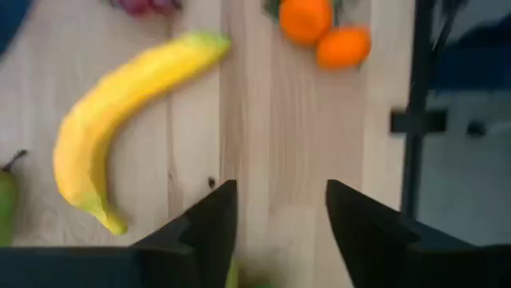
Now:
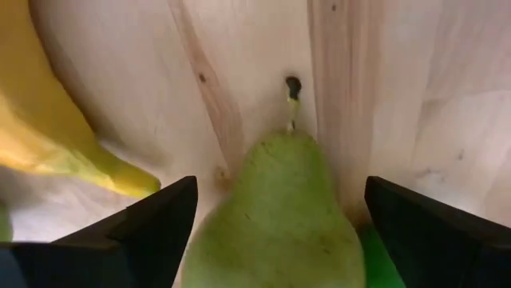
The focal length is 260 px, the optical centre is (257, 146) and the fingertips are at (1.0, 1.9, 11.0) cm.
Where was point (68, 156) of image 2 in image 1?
[94, 197]
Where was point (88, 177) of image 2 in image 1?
[95, 211]
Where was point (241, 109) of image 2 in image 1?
[184, 193]
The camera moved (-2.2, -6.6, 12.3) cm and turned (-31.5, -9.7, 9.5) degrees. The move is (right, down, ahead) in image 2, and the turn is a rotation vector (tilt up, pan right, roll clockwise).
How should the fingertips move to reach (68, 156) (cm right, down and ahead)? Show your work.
In image 1: (94, 197)
Lens distortion: small
Without the rotation = (94, 197) rotated by (31.5, 9.7, -9.5) degrees = (146, 74)
Parallax in y = 74 - 156 = -82 px
Pixels from centre = 74 - 146 = -72 px
Depth = (focal length × move down - pixels from centre × move ahead) / parallax = (260 × (-6.6) - (-72) × 12.3) / (-82) = (-1716 - (-885.6)) / (-82) = -830.4 / (-82) = 10.1 cm
Right of the camera = (x - centre x) × depth / focal length = (68 - 257) × 10.1 / 260 = -7.3 cm
Down from the camera = (y - centre y) × depth / focal length = (156 - 146) × 10.1 / 260 = 0.4 cm
Offset = (right, down, depth) - fingertips = (-7.3, 0.4, 10.1) - (1.0, 1.9, 11.0) = (-8.3, -1.5, -0.9) cm
Between the fingers? no
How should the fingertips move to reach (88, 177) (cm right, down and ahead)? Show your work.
In image 1: (95, 211)
Lens distortion: small
Without the rotation = (95, 211) rotated by (31.5, 9.7, -9.5) degrees = (152, 86)
Parallax in y = 86 - 177 = -91 px
Pixels from centre = 86 - 146 = -60 px
Depth = (focal length × move down - pixels from centre × move ahead) / parallax = (260 × (-6.6) - (-60) × 12.3) / (-91) = (-1716 - (-738)) / (-91) = -978 / (-91) = 10.7 cm
Right of the camera = (x - centre x) × depth / focal length = (88 - 257) × 10.7 / 260 = -7.0 cm
Down from the camera = (y - centre y) × depth / focal length = (177 - 146) × 10.7 / 260 = 1.3 cm
Offset = (right, down, depth) - fingertips = (-7.0, 1.3, 10.7) - (1.0, 1.9, 11.0) = (-8.0, -0.6, -0.3) cm
Between the fingers? no
